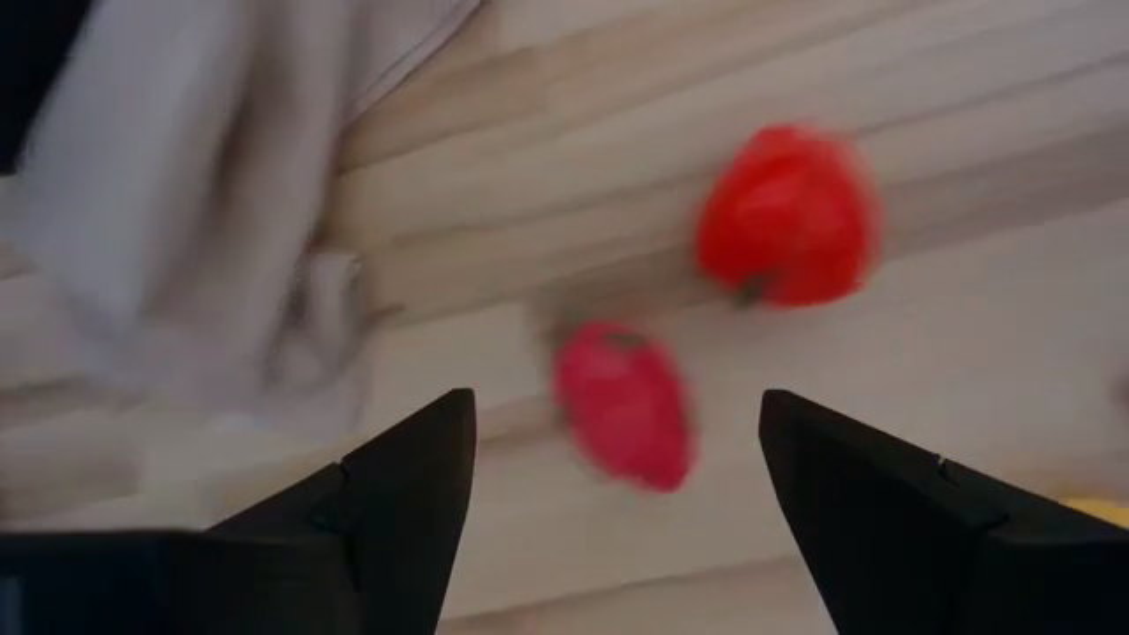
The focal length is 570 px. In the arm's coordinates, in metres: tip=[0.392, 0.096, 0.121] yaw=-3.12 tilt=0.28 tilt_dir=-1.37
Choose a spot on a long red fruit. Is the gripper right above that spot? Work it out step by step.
Long red fruit: pixel (621, 404)
Where the gripper would land: (613, 361)
Error right in the image ~ 0.003 m
Error up in the image ~ -0.014 m
Image right, in the arm's axes = (cos(yaw), sin(yaw)) = (cos(-3.12), sin(-3.12)) = (-1.000, -0.022)
Image up, in the arm's axes = (-sin(yaw), cos(yaw)) = (0.022, -1.000)
Move = error right * image right + error up * image up = 0.003 * (-1.000, -0.022) + (-0.014) * (0.022, -1.000) = (-0.003, 0.014) m
Target = tip + move = (0.392, 0.096) + (-0.003, 0.014) = (0.389, 0.110) m
Distance to move = sqrt((-0.003)**2 + 0.014**2) = 0.014 m
Lined up (within 0.02 m)? 0.014 < 0.02, so yes
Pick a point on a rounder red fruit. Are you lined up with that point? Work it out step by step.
Rounder red fruit: pixel (787, 210)
Where the gripper would land: (613, 361)
Error right in the image ~ 0.052 m
Error up in the image ~ 0.049 m
Image right, in the arm's axes = (cos(yaw), sin(yaw)) = (cos(-3.12), sin(-3.12)) = (-1.000, -0.022)
Image up, in the arm's axes = (-sin(yaw), cos(yaw)) = (0.022, -1.000)
Move = error right * image right + error up * image up = 0.052 * (-1.000, -0.022) + 0.049 * (0.022, -1.000) = (-0.051, -0.050) m
Target = tip + move = (0.392, 0.096) + (-0.051, -0.050) = (0.341, 0.046) m
Distance to move = sqrt((-0.051)**2 + (-0.050)**2) = 0.071 m
Lined up (within 0.02 m)? 0.071 >= 0.02, so no
